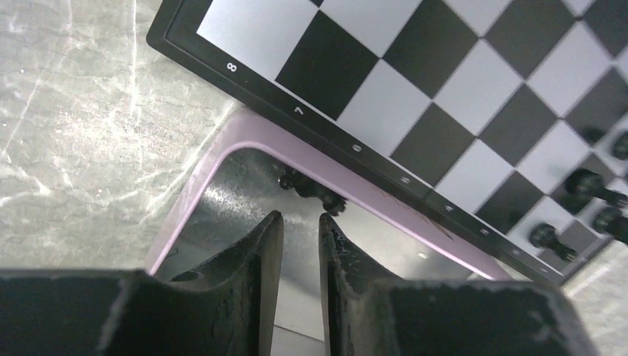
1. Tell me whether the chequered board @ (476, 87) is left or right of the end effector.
right
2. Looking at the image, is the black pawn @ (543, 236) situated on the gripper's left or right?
right
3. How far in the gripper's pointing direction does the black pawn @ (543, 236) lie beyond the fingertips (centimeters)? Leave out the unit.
1.2
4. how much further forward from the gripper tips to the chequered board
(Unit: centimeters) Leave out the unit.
4.3
